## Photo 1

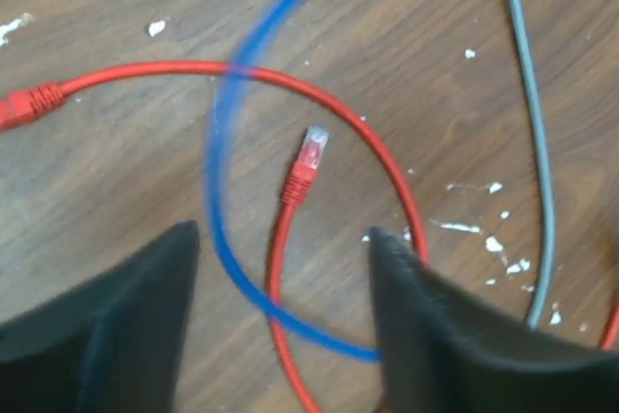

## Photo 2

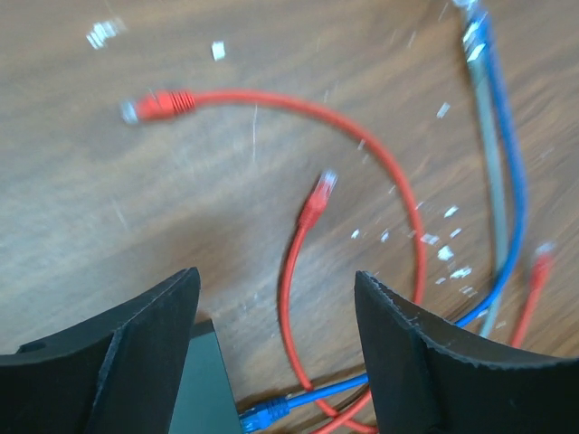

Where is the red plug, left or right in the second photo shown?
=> Left.
